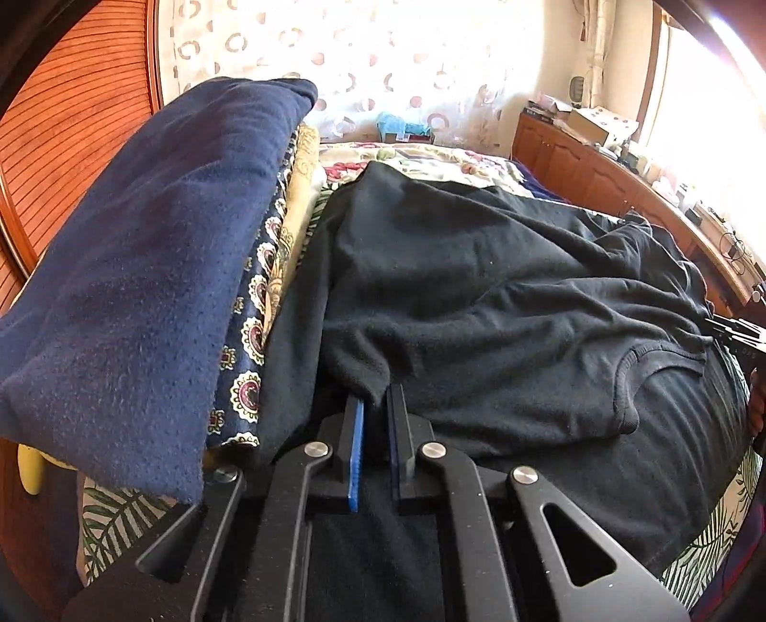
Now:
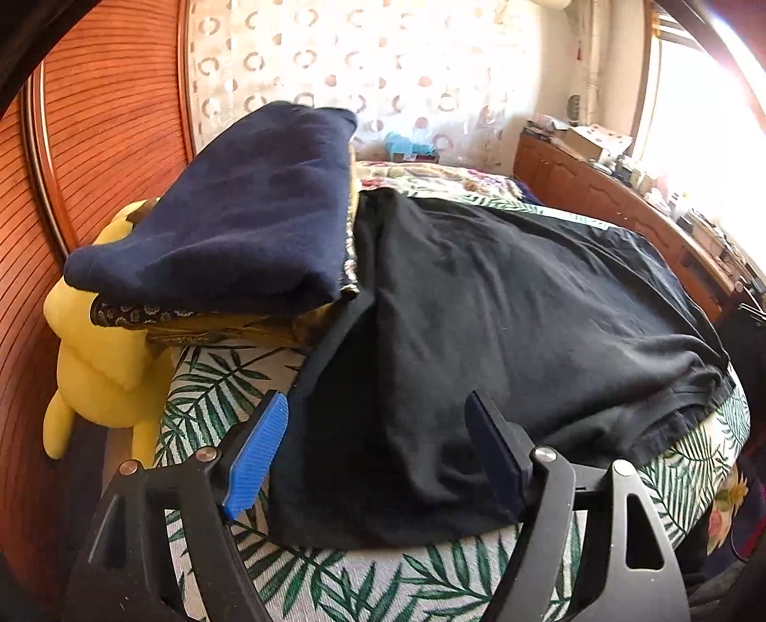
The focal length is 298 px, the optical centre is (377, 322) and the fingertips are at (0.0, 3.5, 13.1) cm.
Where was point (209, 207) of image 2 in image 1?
[77, 258]
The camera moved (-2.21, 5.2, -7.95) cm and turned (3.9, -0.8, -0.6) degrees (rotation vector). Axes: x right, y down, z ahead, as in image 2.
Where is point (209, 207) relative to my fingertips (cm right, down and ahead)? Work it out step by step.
In image 1: (77, 258)
Lens distortion: too large to triangulate
Depth ≈ 15.8 cm
Right of the camera ≈ -10.7 cm
Down from the camera ≈ -7.4 cm
From the fingertips = (right, down, depth) − fingertips = (-10.7, -7.4, 15.8) − (0.0, 3.5, 13.1) = (-10.7, -10.9, 2.7) cm
If I closed now, would that point be between the fingertips? no
